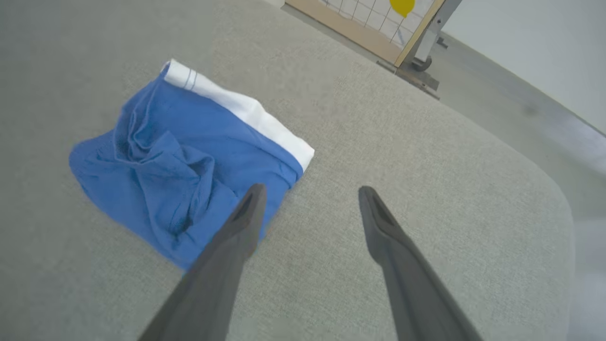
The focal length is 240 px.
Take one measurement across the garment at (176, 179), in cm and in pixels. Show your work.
Actual size ≈ 13.7 cm
Edge pixels: (138, 234), (239, 93)
Size in the image = √((239 - 138)² + (234 - 93)²) = 173 px
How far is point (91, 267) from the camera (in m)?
0.193
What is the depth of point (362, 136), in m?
0.270
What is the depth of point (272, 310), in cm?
19.8
